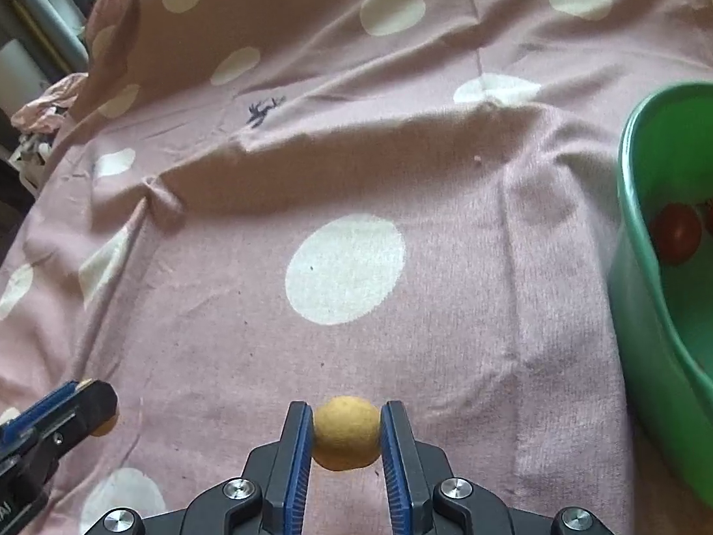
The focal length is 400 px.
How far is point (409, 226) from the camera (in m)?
0.216
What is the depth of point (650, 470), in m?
0.117
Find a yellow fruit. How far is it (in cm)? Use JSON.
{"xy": [348, 420], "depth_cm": 12.0}
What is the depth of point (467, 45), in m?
0.287
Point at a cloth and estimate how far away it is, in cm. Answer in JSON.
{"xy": [334, 158], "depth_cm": 23.6}
